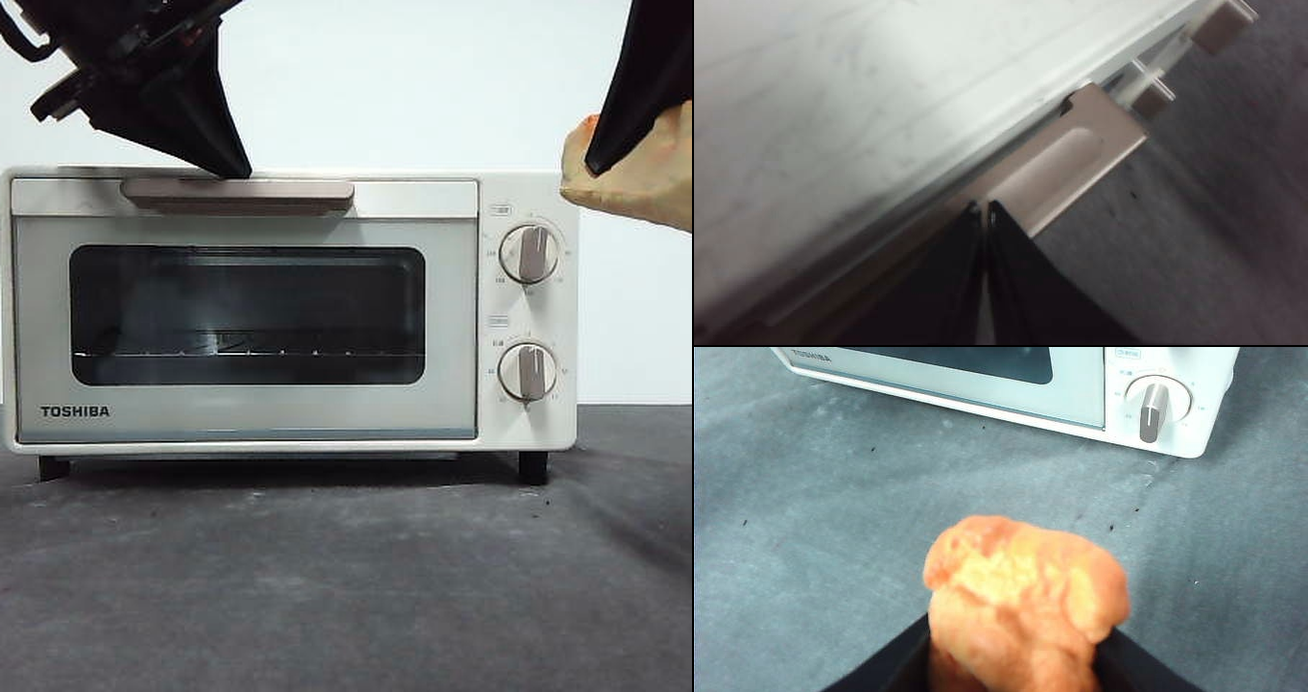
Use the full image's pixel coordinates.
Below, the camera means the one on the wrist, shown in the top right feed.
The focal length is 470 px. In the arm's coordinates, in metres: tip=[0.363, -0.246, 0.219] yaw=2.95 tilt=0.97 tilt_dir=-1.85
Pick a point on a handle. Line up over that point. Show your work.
Handle: at (1064, 164)
Where the gripper would land: (984, 198)
Error right in the picture ≈ 0.024 m
Error up in the picture ≈ 0.012 m
Picture right, in the arm's axes = (cos(yaw), sin(yaw)) = (cos(2.95), sin(2.95)) = (-0.982, 0.190)
Picture up, in the arm's axes = (-sin(yaw), cos(yaw)) = (-0.190, -0.982)
Move = error right * picture right + error up * picture up = 0.024 * (-0.982, 0.190) + 0.012 * (-0.190, -0.982) = (-0.026, -0.007) m
Goal = tip + move = (0.363, -0.246) + (-0.026, -0.007) = (0.337, -0.253) m
Length of the move = sqrt((-0.026)^2 + (-0.007)^2) = 0.027 m
Lined up before the move (within 0.02 m)? 0.027 >= 0.02, so no
